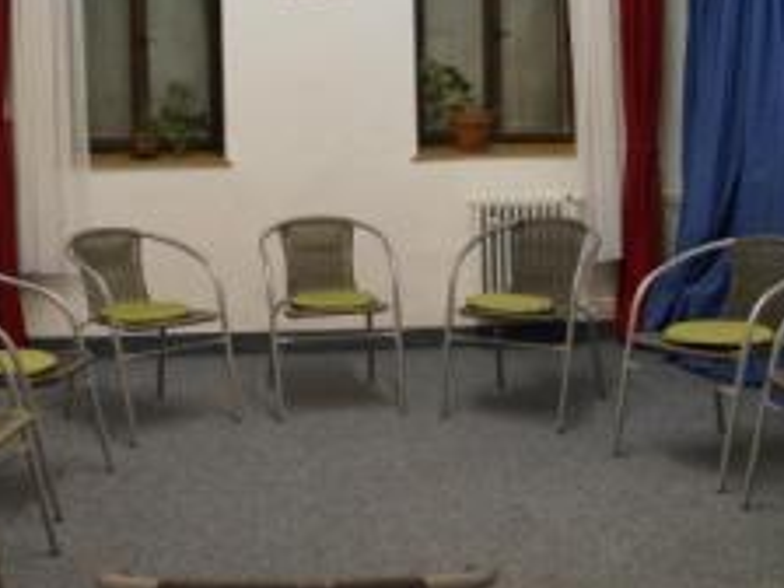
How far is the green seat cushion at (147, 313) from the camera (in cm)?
470.6
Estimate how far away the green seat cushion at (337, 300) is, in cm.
487.8
